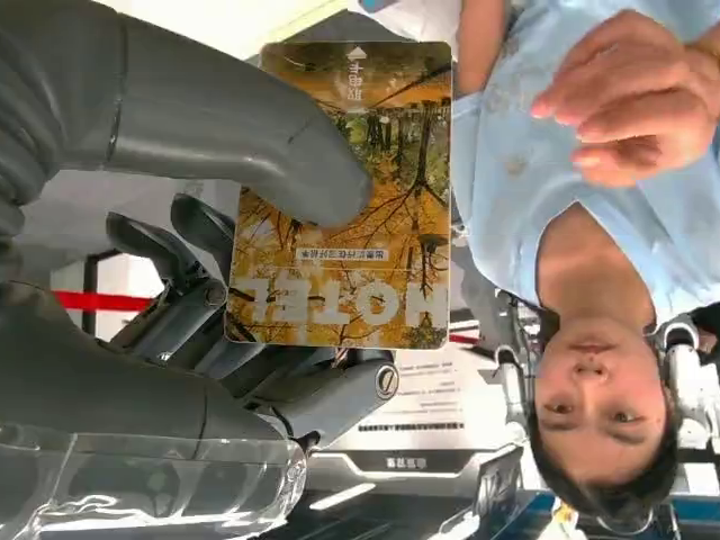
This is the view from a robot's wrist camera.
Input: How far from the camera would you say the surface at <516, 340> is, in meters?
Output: 1.887 m
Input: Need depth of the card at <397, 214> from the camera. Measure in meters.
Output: 0.125 m
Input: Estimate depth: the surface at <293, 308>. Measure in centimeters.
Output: 12.5 cm
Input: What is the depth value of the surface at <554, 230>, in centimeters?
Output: 65.1 cm
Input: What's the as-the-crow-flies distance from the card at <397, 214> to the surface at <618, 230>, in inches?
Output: 22.3 in
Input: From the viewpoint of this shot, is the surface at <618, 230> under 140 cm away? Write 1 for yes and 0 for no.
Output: 1
